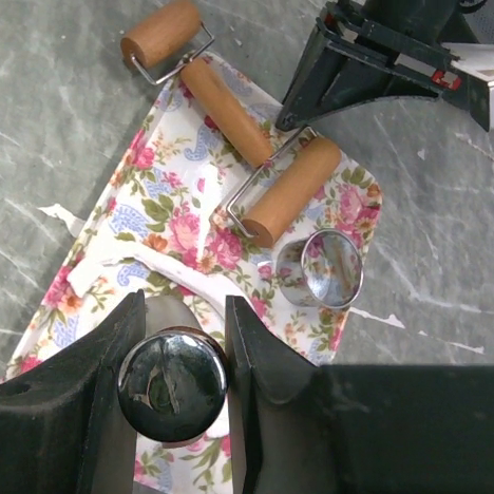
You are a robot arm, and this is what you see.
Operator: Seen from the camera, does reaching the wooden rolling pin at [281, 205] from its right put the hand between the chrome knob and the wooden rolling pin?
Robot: no
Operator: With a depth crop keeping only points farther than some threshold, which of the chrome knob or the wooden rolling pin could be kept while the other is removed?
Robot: the wooden rolling pin
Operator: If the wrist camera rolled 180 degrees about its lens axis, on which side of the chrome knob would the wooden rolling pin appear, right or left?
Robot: left
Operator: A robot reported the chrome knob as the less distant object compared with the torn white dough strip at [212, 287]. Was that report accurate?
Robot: yes
